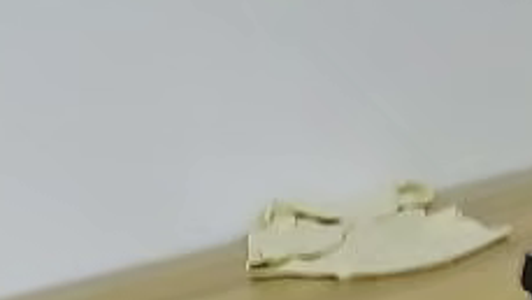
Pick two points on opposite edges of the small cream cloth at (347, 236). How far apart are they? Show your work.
Real span ≈ 21.1 cm
Edges: (248, 252), (468, 217)
Span in pixels = √((468 - 248)² + (252 - 217)²) = 223 px
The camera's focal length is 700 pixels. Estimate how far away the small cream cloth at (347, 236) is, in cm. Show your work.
Distance from the camera = focal length × real span / span in pixels = 700 × 21.1 / 223 = 66.2 cm
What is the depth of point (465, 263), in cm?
55.6
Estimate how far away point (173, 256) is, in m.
0.698
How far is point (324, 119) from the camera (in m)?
0.752
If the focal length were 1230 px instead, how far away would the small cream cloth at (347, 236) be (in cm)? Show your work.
Distance from the camera = focal length × real span / span in pixels = 1230 × 21.1 / 223 = 116.4 cm
